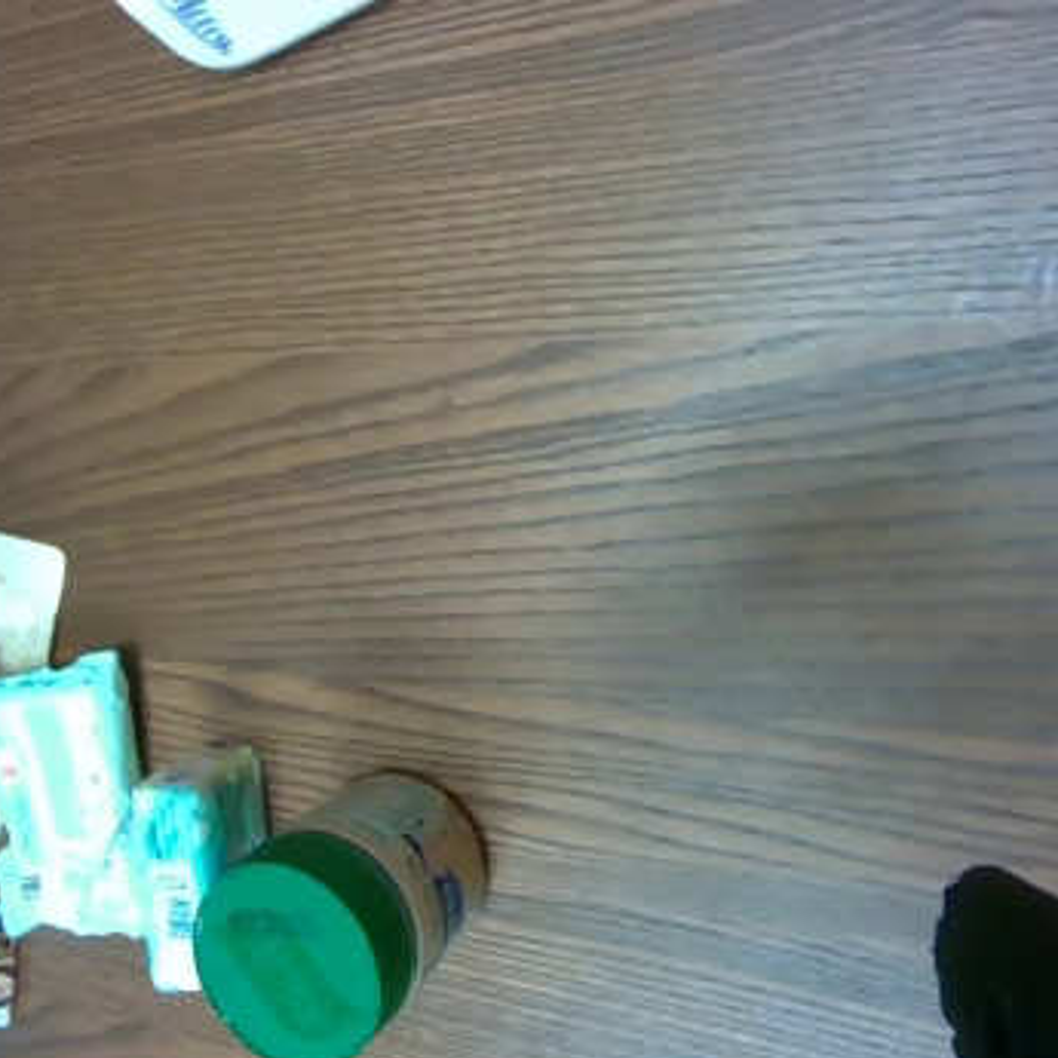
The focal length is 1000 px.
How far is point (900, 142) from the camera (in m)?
0.278
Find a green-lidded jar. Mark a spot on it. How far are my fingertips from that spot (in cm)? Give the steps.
Where the fingertips would meet: at (461, 913), depth ≈ 9.5 cm
Green-lidded jar: at (338, 909), depth ≈ 28.4 cm
Ahead = object depth - fingertip depth = 28.4 - 9.5 = 18.9 cm
Right of the fingertips ≈ -3.5 cm
Down from the fingertips ≈ 6.8 cm
Straight-line distance = √(ahead² + right² + down²) = √(18.9² + (-3.5)² + 6.8²) = 20.4 cm
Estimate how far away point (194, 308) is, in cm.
37.5
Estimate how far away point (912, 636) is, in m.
0.292
